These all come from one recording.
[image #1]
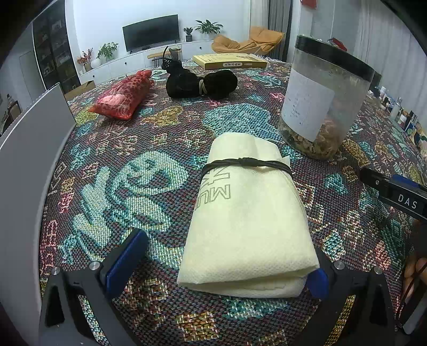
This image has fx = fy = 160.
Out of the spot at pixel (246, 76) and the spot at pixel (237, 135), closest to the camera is the spot at pixel (237, 135).
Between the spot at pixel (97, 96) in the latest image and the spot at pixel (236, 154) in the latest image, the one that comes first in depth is the spot at pixel (236, 154) in the latest image.
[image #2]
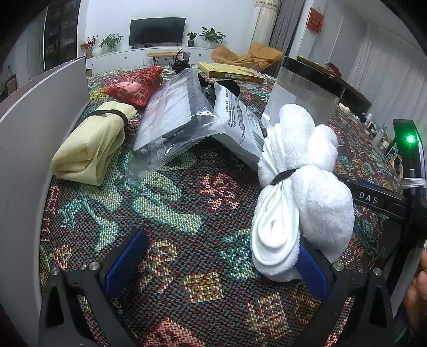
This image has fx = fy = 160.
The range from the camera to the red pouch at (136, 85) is 19.3 centimeters.
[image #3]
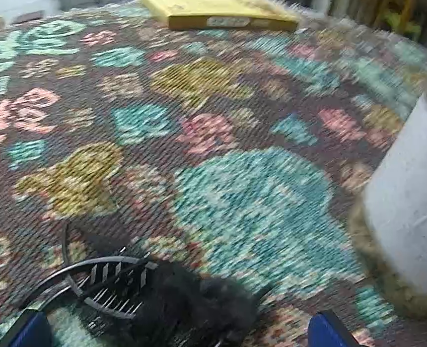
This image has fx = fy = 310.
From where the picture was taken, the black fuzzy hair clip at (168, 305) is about 8.9 centimeters away.
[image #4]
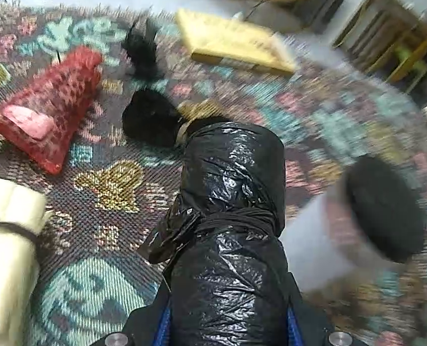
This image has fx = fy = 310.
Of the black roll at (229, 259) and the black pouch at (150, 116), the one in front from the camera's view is the black roll.
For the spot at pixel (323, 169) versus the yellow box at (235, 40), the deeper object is the yellow box at (235, 40).
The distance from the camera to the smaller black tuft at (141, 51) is 31.5 centimeters.
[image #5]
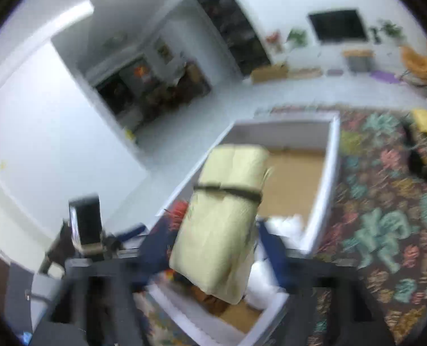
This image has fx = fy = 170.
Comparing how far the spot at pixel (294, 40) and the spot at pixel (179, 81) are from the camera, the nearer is the spot at pixel (294, 40).
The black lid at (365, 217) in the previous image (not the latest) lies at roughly 17.1 centimeters from the camera.
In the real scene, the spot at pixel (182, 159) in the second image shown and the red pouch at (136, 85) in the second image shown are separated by 15.5 centimeters, point to point.
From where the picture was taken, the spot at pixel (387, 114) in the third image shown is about 25.6 centimeters away.
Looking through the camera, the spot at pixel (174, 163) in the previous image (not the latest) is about 28.4 centimeters away.
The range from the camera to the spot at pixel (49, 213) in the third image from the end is 12.5 centimeters.
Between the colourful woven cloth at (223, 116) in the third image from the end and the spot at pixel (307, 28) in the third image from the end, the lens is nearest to the colourful woven cloth at (223, 116) in the third image from the end.
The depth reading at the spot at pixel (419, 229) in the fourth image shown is 18.6 centimeters.
